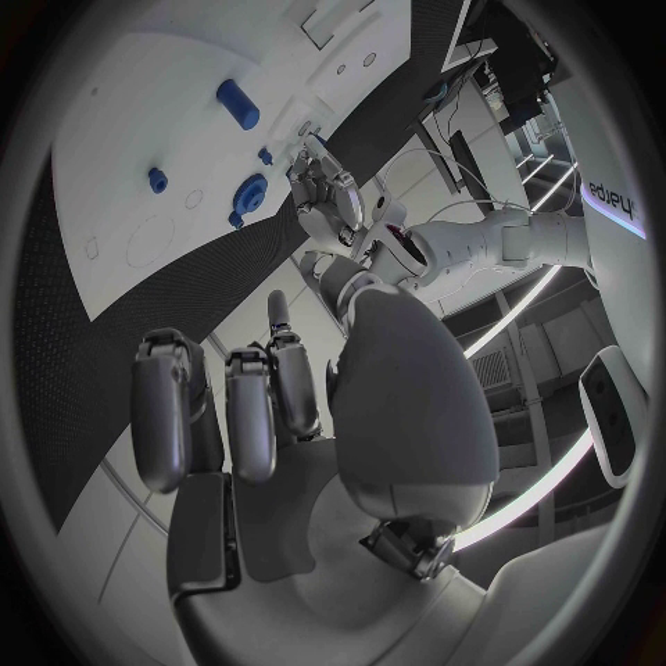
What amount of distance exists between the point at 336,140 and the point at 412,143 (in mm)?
1183

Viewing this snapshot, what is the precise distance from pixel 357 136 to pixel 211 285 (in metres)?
0.492

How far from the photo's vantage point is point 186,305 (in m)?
0.368

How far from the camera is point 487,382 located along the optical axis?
1980 millimetres

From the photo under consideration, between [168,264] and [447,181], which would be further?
[447,181]

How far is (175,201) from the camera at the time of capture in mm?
141

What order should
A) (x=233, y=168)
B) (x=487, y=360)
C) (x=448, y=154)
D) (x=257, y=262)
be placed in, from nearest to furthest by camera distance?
(x=233, y=168) → (x=257, y=262) → (x=448, y=154) → (x=487, y=360)

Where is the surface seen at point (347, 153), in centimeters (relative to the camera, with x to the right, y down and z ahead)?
(5.8, -41.8, 45.0)

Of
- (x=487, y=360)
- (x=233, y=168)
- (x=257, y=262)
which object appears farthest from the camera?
(x=487, y=360)

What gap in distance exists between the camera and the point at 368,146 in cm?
52.4

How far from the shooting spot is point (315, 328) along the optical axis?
1.438 m

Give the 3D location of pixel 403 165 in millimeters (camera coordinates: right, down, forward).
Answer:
(570, -1011, 1140)

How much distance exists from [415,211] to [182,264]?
5.088 feet

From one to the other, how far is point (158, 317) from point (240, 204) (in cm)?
24.0

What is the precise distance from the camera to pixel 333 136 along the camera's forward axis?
1.006 ft

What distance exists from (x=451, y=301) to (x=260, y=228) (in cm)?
162.1

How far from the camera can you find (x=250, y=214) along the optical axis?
0.318 meters

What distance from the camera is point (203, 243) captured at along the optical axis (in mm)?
253

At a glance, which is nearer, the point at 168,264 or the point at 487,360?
the point at 168,264

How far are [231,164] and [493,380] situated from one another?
3.041m

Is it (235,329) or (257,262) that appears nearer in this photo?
(257,262)

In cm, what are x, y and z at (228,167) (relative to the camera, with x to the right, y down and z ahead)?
(-11.7, -15.7, 17.1)

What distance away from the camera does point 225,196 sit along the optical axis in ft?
0.698
